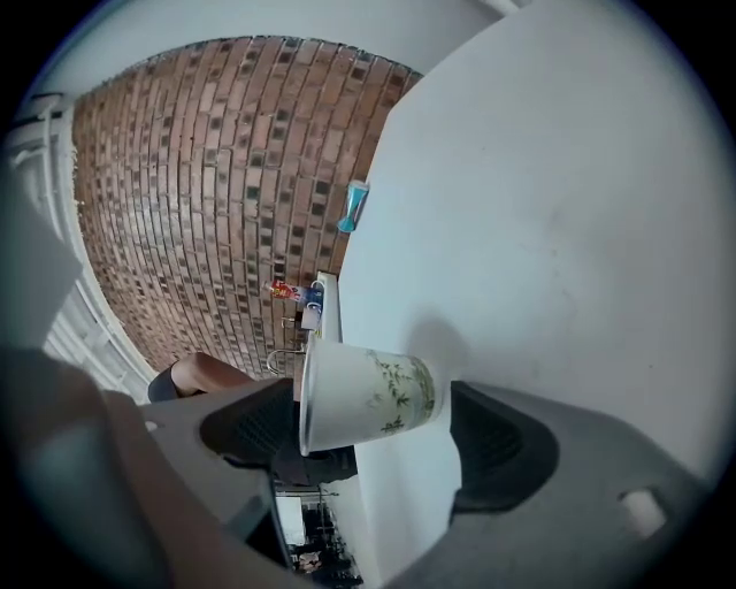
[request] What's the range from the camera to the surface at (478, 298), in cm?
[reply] It's roughly 9.8 cm from the lens.
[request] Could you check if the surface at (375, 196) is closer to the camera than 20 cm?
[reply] No.
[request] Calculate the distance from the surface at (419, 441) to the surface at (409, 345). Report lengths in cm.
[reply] My estimate is 8.6 cm.
